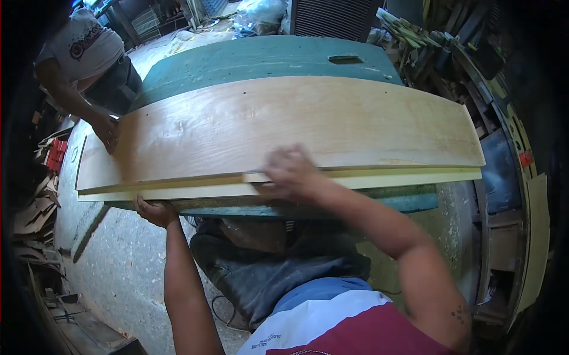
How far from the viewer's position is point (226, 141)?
43.3cm

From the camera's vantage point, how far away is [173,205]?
0.443 meters

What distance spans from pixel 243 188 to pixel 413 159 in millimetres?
476

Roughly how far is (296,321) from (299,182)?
0.866ft

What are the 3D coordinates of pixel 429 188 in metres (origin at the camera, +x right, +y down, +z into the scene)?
(0.464, 0.006, 0.446)

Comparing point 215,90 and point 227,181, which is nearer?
point 227,181

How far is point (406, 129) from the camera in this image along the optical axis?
17.42 inches

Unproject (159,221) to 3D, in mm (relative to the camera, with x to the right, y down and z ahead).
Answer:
(-364, 104, 431)

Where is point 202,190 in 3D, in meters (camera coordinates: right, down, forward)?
(-0.203, 0.011, 0.419)

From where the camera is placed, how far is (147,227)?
3.592 ft

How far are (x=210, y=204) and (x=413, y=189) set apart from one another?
0.581 meters

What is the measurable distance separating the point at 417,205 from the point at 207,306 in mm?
609

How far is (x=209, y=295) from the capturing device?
0.989m

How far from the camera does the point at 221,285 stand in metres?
0.494

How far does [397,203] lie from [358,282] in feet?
0.814

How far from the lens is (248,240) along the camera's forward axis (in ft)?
3.429

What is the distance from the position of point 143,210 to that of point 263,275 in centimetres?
40.5

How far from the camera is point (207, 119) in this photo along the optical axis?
447 millimetres

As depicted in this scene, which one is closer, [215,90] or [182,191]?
[182,191]

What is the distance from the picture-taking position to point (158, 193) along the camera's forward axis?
0.424 m
